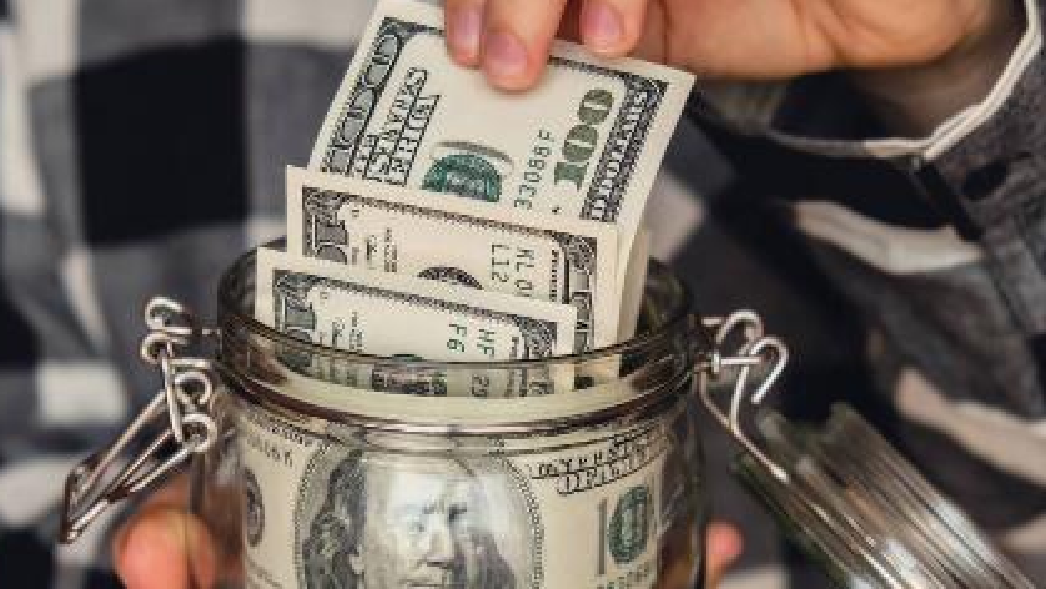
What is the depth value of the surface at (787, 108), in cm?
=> 60.8
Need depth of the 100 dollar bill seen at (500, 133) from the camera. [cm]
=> 47.9
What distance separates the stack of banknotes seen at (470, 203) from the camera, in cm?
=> 45.5
